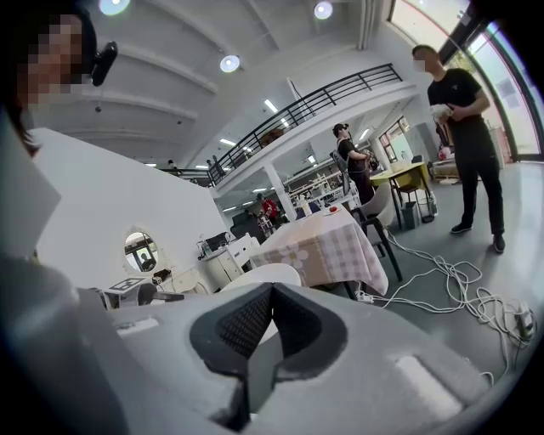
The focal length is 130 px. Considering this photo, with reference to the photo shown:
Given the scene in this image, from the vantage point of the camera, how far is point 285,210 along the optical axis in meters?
3.854

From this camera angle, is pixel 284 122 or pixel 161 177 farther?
pixel 284 122

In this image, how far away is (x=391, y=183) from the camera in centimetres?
126.5

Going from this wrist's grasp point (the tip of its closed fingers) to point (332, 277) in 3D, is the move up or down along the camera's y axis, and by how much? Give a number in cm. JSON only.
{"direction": "down", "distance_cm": 29.1}

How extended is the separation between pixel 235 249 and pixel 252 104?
5237 mm

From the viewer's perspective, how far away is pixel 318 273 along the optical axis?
67.8 cm

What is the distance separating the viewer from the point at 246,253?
4.061 feet

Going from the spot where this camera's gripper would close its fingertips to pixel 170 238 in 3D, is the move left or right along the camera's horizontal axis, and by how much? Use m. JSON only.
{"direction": "left", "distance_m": 1.533}

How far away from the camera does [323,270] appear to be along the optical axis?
66.3cm

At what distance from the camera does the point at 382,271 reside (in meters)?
0.531

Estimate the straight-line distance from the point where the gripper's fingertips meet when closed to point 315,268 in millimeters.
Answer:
668

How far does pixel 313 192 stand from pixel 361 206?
2.750 metres

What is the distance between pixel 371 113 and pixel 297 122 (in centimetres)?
224.9

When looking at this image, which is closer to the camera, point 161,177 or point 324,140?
point 161,177

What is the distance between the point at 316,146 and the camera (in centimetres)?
394.9

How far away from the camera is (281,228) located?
1.322 m

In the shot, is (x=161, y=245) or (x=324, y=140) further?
(x=324, y=140)

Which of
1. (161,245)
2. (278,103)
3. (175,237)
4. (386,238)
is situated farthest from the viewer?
(278,103)

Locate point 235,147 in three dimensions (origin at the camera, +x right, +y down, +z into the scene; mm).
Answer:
(-1300, -2430, 4067)

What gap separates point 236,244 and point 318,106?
169.16 inches

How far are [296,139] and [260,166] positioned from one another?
52.32 inches

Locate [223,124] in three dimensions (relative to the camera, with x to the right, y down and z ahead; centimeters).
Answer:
(-191.0, -360.0, 417.8)

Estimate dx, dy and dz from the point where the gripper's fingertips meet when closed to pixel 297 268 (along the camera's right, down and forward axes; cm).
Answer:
(14.8, 25.5, 61.5)

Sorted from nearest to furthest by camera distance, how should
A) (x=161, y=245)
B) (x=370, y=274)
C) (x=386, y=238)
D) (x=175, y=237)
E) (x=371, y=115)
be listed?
1. (x=370, y=274)
2. (x=386, y=238)
3. (x=161, y=245)
4. (x=175, y=237)
5. (x=371, y=115)

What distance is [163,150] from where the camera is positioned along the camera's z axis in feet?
13.293

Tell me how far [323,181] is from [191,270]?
3668 millimetres

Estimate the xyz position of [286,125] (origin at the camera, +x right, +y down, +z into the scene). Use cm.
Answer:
(40.4, -288.4, 352.5)
